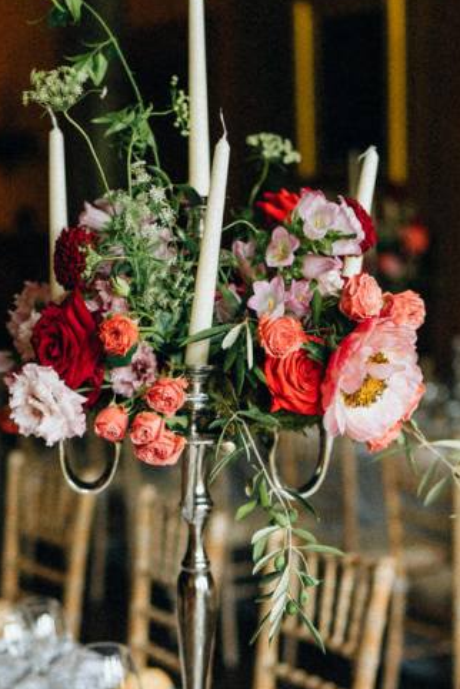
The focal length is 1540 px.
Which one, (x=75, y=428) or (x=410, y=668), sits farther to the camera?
(x=410, y=668)

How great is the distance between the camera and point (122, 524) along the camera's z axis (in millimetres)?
7851

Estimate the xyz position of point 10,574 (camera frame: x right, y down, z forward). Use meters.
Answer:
(-0.60, 0.63, 4.17)

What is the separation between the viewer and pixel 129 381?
6.29ft

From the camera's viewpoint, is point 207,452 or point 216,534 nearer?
point 207,452

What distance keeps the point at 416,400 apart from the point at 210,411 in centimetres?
29

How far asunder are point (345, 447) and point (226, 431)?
3.54m

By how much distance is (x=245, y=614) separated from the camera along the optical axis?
6.42 metres

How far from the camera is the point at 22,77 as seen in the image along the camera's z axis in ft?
38.1

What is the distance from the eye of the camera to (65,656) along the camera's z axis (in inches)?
92.7

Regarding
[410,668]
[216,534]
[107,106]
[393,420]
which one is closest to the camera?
[393,420]

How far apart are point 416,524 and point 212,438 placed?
3.65 m

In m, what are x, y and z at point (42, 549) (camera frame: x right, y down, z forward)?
(-1.02, 1.12, 8.32)

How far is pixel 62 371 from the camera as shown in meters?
1.88

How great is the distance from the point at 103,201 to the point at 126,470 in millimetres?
4482

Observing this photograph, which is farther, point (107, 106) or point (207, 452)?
point (107, 106)

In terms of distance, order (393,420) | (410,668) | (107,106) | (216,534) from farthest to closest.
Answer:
(107,106)
(410,668)
(216,534)
(393,420)

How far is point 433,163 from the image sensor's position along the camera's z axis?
27.6ft

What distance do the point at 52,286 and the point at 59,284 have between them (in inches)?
2.6

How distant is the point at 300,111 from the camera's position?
356 inches

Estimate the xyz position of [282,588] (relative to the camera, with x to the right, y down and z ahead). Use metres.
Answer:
(0.06, 0.29, 1.79)

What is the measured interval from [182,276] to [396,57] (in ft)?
22.2

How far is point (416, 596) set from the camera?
506 centimetres
